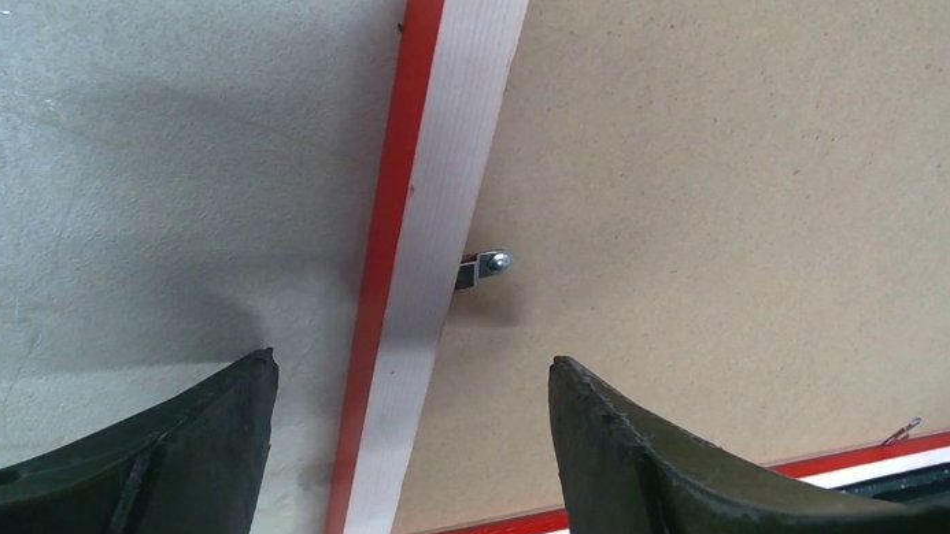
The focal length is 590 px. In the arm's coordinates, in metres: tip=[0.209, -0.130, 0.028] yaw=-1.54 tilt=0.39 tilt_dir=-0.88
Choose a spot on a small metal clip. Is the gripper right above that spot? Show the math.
Small metal clip: pixel (898, 437)
Where the gripper would land: (409, 355)
Offset right in the picture ≈ 0.285 m
Offset up in the picture ≈ -0.156 m
Picture right, in the arm's axes = (cos(yaw), sin(yaw)) = (cos(-1.54), sin(-1.54)) = (0.031, -1.000)
Picture up, in the arm's axes = (-sin(yaw), cos(yaw)) = (1.000, 0.031)
Move = offset right × picture right + offset up × picture up = 0.285 × (0.031, -1.000) + (-0.156) × (1.000, 0.031) = (-0.147, -0.290) m
Goal = tip + move = (0.209, -0.130) + (-0.147, -0.290) = (0.062, -0.420) m
Distance to move = √((-0.147)² + (-0.290)²) = 0.325 m
Lined up (within 0.02 m)? 0.325 ≥ 0.02, so no
